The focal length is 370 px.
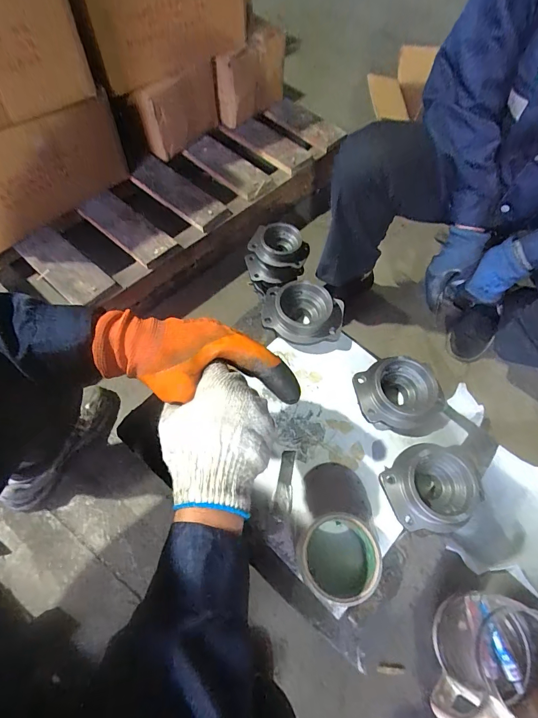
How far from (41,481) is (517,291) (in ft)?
3.246

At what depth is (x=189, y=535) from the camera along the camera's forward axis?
9.83 inches

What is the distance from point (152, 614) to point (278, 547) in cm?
24.1

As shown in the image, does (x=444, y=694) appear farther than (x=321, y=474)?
Yes

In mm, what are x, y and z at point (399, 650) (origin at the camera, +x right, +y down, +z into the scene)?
(225, 501, 632)

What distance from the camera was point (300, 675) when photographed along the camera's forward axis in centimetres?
60.4

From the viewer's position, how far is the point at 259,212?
3.047 ft

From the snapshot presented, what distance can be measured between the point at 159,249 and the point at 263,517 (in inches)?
24.00

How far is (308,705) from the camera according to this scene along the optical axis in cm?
59.3

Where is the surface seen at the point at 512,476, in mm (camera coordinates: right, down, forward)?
(507, 244, 765)

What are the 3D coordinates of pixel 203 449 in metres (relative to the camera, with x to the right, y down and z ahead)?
(-0.049, 0.068, 0.277)

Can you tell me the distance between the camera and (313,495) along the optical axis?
0.476m

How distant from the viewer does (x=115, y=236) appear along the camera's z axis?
0.829 m

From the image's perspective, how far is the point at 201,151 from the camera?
0.895m

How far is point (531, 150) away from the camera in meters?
0.546

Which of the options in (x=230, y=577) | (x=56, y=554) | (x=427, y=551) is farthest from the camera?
(x=56, y=554)

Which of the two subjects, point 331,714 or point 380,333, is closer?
point 331,714

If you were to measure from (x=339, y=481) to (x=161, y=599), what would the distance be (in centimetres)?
30.1

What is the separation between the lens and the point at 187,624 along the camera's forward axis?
0.722 feet

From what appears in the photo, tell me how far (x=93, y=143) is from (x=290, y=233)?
1.534 ft

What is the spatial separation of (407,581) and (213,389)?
0.354 metres

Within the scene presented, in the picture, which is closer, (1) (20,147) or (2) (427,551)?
(2) (427,551)

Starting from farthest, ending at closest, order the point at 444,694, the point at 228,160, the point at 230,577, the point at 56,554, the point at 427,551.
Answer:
1. the point at 228,160
2. the point at 56,554
3. the point at 444,694
4. the point at 427,551
5. the point at 230,577
